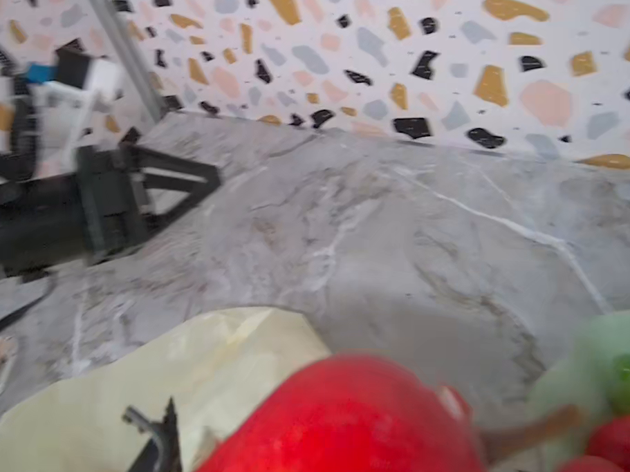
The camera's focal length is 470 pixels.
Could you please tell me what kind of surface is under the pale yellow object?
A grey marble-patterned surface

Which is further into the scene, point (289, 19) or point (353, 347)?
point (289, 19)

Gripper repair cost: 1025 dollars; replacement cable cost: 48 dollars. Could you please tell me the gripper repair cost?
The gripper repair cost is 1025 dollars.

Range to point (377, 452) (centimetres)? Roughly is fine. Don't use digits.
six centimetres

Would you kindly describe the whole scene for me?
A glossy red, rounded object sits in the foreground, with a pale yellow item behind it to the left and a pale green one at the right edge. They are on a grey marble-patterned surface, and a dark mechanical gripper reaches in from the left. Behind the surface is a white backdrop with terrazzo-like patches of mustard, pink, blue-grey and black.

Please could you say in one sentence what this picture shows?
The picture shows a shiny red object and pale yellow and green items on a grey marbled surface, with a black gripper at the left and a colourful speckled backdrop.

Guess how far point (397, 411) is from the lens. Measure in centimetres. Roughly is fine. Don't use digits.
seven centimetres

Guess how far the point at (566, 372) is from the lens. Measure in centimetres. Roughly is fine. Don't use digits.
thirty-five centimetres

